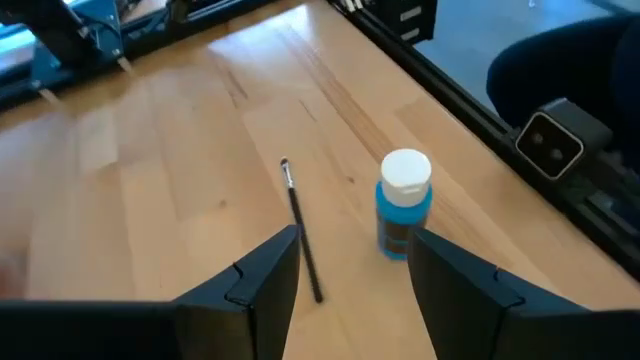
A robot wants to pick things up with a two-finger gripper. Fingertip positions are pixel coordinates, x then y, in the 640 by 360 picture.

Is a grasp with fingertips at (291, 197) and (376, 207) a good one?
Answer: No

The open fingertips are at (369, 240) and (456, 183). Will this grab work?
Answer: Yes

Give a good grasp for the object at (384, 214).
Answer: [[358, 194], [449, 205]]

